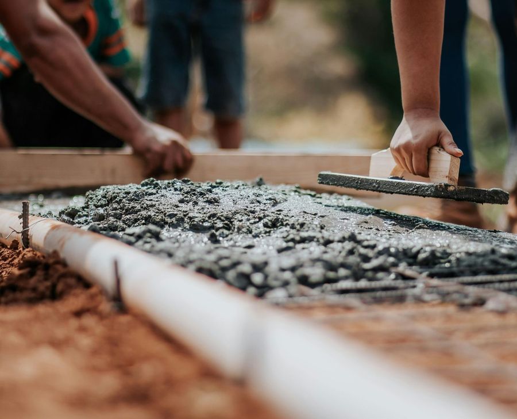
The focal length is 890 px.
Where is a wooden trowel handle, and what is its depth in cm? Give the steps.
Position in the image: (436, 162)
Opposite edges: (370, 164), (459, 167)
Size in the image = sqrt((459 - 370)**2 + (167 - 164)**2) = 89 px
Physical size ~ 14.1 cm
Depth = focal length * physical size / size in the image = 890 * 14.1 / 89 = 141.0 cm
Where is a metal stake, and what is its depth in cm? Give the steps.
Position in the image: (25, 223)
Opposite edges: (24, 200), (25, 248)
Size in the image = sqrt((25 - 24)**2 + (248 - 200)**2) = 48 px
Physical size ~ 6.9 cm
Depth = focal length * physical size / size in the image = 890 * 6.9 / 48 = 127.9 cm
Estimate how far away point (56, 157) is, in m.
1.884
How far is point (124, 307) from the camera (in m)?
1.047
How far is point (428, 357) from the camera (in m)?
0.948
